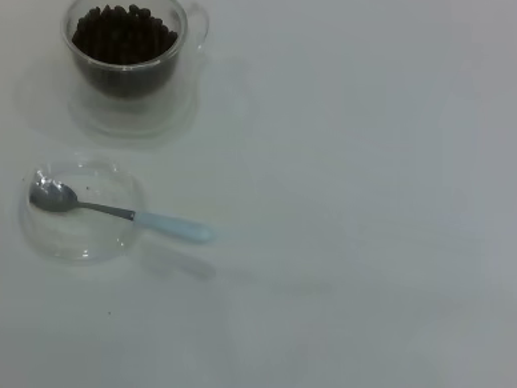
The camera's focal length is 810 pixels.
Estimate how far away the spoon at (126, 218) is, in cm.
56.7
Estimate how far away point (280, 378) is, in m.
0.502
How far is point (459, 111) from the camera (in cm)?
62.4
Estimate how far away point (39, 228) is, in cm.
55.1
